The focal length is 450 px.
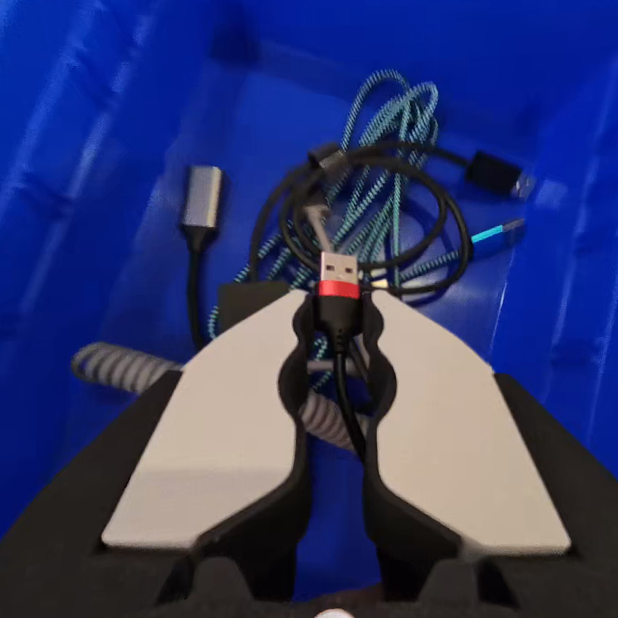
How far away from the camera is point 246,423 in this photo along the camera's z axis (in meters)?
0.081

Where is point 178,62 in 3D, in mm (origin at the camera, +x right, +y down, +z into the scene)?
(-60, -114, 221)

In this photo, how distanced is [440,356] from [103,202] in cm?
16.1

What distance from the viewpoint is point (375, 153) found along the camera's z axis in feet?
0.695

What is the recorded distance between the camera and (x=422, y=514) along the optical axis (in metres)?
0.064

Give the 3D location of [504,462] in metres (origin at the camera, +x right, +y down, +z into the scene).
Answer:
(0.033, 0.026, 0.072)

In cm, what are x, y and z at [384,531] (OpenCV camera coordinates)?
(1.3, 3.6, 7.0)

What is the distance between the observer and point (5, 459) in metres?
0.178

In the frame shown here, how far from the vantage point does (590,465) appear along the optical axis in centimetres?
7.0

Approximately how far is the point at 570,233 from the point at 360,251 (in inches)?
3.67

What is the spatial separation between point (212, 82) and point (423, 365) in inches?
8.29

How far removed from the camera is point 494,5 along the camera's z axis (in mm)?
189

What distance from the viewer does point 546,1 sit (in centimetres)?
18.1

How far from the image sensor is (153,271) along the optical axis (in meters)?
0.224

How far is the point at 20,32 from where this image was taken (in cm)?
14.3
